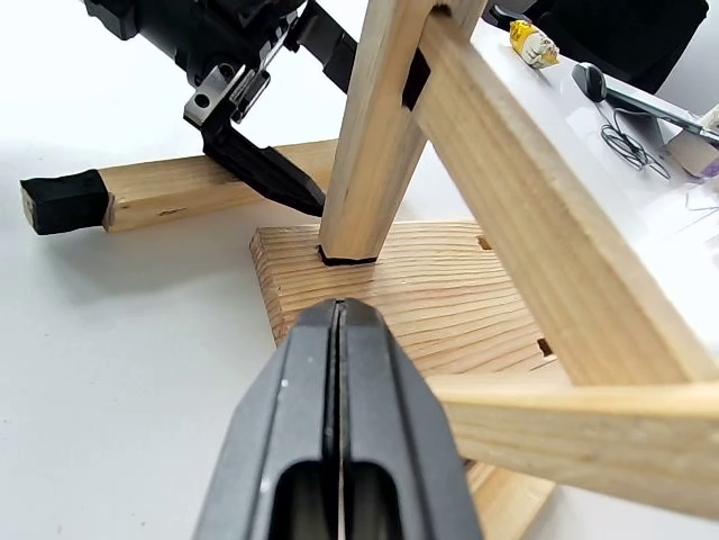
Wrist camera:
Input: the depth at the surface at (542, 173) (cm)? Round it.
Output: Approx. 9 centimeters
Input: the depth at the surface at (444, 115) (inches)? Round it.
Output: Approx. 4 inches
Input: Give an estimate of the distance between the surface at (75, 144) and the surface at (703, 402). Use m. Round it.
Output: Approx. 0.27 meters
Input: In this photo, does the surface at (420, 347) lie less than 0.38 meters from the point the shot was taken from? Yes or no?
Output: Yes
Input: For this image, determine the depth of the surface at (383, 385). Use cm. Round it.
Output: Approx. 6 centimeters
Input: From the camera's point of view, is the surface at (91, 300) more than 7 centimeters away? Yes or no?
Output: Yes
